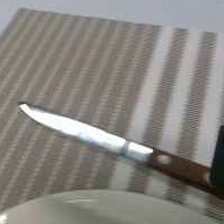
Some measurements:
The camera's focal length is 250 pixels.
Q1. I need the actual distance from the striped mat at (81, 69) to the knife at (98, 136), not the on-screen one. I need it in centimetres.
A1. 6.5 centimetres

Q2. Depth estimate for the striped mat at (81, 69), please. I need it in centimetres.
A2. 20.8 centimetres

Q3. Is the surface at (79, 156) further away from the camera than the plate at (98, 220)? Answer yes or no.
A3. yes

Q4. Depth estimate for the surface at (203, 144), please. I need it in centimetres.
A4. 17.4 centimetres

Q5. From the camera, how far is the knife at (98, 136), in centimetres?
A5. 17.5 centimetres

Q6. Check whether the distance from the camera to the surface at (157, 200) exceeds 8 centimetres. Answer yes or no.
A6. yes

